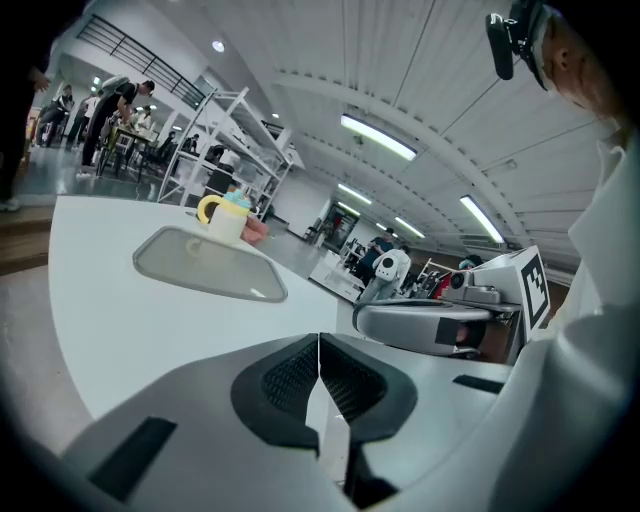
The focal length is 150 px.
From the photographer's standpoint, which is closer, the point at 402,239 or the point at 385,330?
the point at 385,330

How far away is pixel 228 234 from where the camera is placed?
0.455 meters

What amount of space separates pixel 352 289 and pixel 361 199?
299.7 centimetres

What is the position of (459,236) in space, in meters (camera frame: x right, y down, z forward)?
(3.700, -0.579, 3.168)

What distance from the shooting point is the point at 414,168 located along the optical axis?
2.282 metres

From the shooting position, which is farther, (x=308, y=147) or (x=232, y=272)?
(x=308, y=147)

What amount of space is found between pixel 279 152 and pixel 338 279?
101.57 inches

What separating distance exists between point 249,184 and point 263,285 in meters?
2.501

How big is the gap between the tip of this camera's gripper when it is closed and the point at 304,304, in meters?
0.310

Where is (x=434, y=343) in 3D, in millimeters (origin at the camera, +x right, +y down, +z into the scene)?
(75, 56, 78)

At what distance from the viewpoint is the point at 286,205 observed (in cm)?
475.2

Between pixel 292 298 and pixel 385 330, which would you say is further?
pixel 292 298

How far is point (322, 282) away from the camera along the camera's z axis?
2814mm

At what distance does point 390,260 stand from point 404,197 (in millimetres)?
2198

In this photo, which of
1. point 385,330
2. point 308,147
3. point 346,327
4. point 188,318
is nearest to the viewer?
point 385,330

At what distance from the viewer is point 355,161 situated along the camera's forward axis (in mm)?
3174

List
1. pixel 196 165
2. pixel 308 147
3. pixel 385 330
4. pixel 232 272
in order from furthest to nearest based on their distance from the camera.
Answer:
pixel 308 147
pixel 196 165
pixel 232 272
pixel 385 330

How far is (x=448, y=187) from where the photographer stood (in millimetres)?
2117

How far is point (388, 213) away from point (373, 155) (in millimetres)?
2120

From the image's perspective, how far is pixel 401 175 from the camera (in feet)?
8.918

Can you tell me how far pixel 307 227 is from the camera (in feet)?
15.284

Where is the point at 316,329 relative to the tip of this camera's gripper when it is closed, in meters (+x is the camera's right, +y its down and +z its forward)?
(-0.017, 0.113, 0.222)

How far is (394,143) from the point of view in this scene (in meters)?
1.698

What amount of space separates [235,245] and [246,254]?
6.1cm

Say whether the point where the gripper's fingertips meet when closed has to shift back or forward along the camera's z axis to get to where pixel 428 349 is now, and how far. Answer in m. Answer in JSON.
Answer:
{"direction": "back", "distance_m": 0.031}

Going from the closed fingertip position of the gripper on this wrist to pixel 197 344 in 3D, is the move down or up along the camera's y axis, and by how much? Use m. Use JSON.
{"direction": "down", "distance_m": 0.058}

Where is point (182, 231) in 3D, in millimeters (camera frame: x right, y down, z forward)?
(-394, -76, 341)
